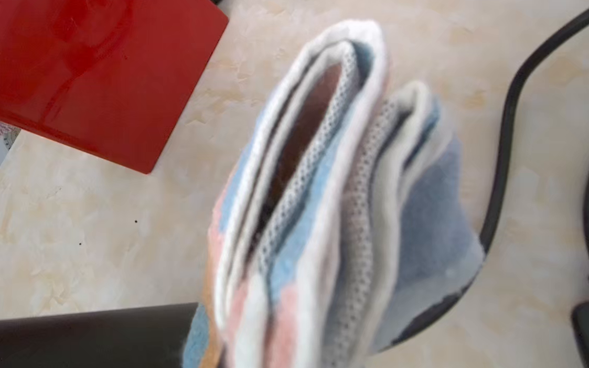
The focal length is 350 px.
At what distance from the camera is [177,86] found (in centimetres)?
33.9

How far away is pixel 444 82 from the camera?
244 mm

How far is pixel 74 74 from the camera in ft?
0.88

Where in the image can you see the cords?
(517, 83)

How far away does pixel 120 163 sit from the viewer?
13.04 inches

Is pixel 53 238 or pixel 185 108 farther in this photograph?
pixel 53 238

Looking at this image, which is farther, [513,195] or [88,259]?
[88,259]

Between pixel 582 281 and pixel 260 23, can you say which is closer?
pixel 582 281

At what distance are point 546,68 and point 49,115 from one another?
0.36m

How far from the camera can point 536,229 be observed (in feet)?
0.68

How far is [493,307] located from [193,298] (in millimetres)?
211

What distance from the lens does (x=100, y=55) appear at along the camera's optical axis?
27.8 centimetres

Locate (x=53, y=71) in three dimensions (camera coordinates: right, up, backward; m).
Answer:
(-0.193, 0.084, -0.258)

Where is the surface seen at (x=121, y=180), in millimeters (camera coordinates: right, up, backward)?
(-191, 5, -377)

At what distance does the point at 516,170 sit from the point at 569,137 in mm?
32

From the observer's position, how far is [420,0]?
26.4 cm

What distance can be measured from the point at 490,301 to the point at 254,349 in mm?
188

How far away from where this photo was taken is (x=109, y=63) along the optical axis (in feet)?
0.94
